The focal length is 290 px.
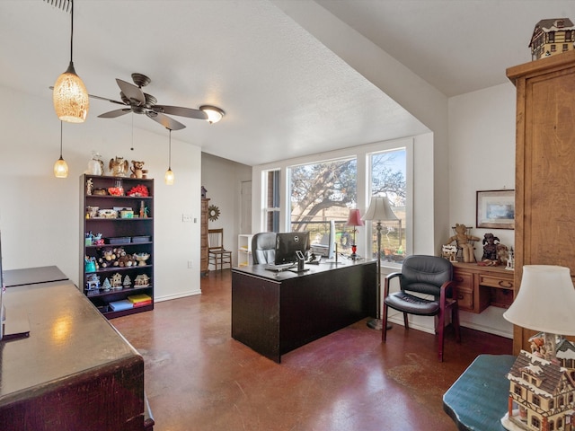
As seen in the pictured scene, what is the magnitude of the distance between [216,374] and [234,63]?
108 inches

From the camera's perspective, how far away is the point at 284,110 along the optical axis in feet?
10.9

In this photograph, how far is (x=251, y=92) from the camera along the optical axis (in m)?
3.00

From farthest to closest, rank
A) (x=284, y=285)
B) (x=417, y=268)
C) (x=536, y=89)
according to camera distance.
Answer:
(x=417, y=268), (x=284, y=285), (x=536, y=89)

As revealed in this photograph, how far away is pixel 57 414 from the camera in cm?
87

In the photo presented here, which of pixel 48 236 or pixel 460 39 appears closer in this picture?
pixel 460 39

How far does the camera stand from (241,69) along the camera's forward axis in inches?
102

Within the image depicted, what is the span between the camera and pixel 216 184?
7.12 m

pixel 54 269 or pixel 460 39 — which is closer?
pixel 460 39

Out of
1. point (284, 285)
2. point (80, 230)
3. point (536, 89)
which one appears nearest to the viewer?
point (536, 89)

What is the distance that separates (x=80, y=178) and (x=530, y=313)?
490 centimetres

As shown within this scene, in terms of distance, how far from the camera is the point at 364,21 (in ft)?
7.59

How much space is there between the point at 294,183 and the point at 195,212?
1.87m

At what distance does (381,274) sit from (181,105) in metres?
3.36

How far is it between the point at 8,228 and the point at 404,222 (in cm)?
502

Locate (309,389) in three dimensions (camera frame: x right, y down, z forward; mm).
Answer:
(177, 1399, 2305)

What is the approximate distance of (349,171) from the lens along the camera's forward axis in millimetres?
4453

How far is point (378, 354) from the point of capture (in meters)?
2.89

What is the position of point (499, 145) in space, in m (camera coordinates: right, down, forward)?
(2.48, -0.81, 3.34)

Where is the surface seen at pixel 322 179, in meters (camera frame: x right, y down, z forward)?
(0.59, -0.62, 4.89)

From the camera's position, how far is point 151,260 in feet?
14.1

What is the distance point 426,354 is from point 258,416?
6.01ft

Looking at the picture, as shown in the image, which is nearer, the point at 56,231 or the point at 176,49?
the point at 176,49
